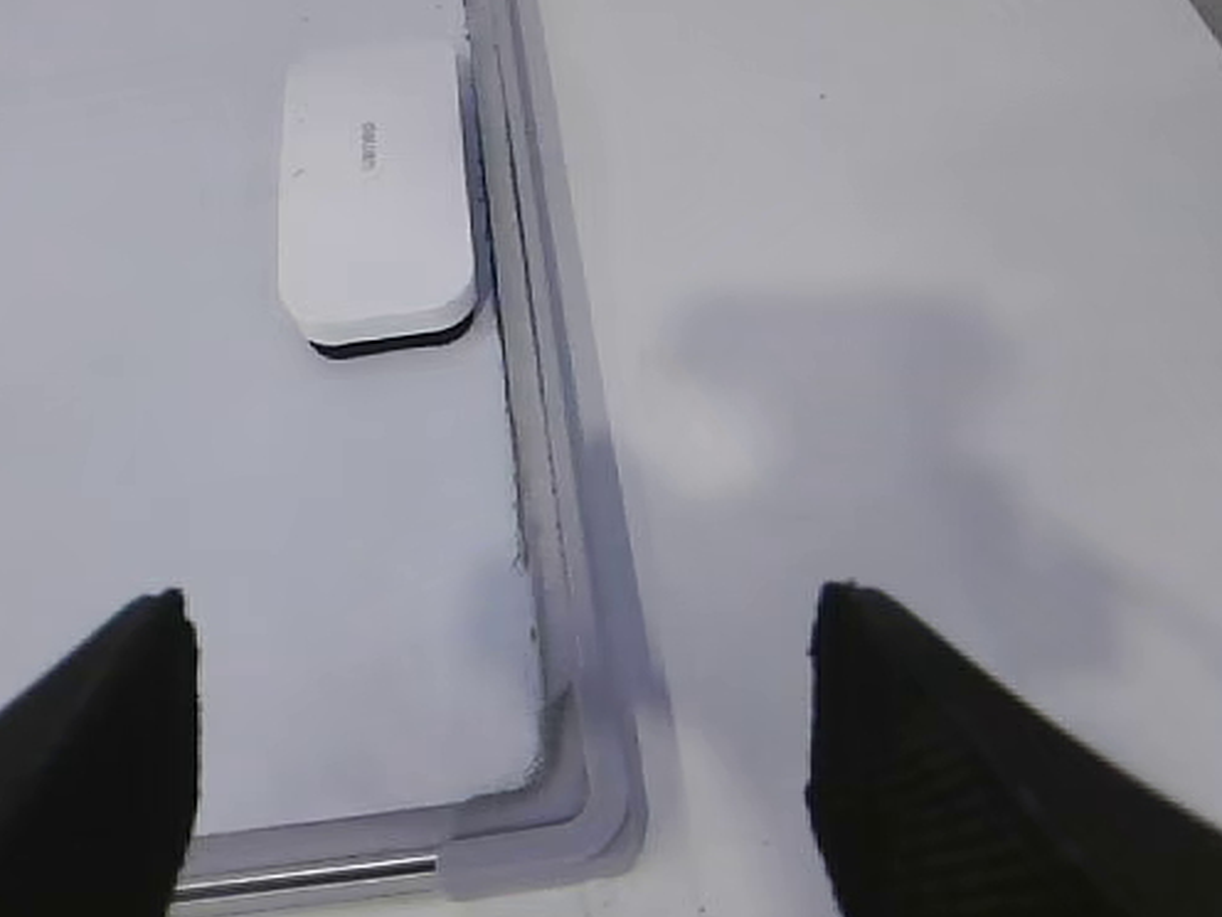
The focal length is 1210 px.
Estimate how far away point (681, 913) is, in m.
0.27
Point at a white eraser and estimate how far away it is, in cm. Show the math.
Position in the image: (375, 210)
Opposite edges: (279, 205), (466, 189)
Size in the image = sqrt((466 - 279)^2 + (205 - 189)^2) = 188 px
True size ≈ 6.1 cm
Depth = focal length * true size / size in the image = 1210 * 6.1 / 188 = 39.3 cm
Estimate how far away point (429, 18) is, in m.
0.47
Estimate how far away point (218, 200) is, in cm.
41.9
